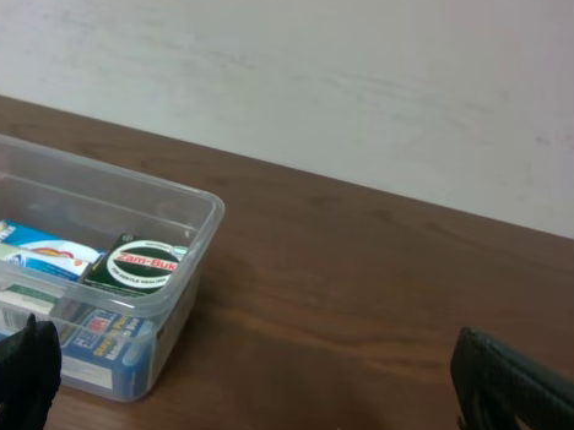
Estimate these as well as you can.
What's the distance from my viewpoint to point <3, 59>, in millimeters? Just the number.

596

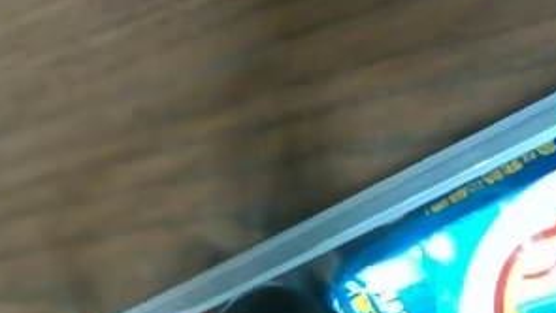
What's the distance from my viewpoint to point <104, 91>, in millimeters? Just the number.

225

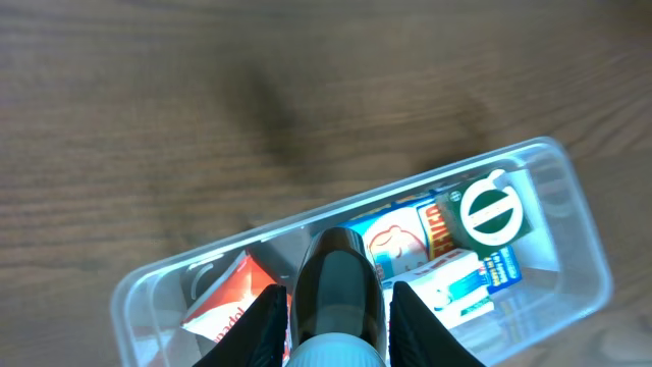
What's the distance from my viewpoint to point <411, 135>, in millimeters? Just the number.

334

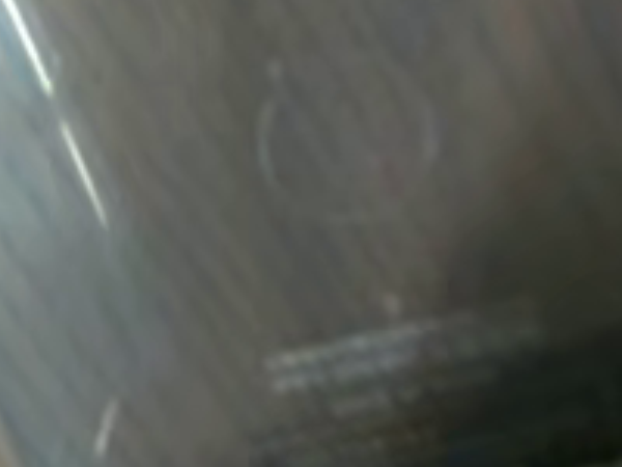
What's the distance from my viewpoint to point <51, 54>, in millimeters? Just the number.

117

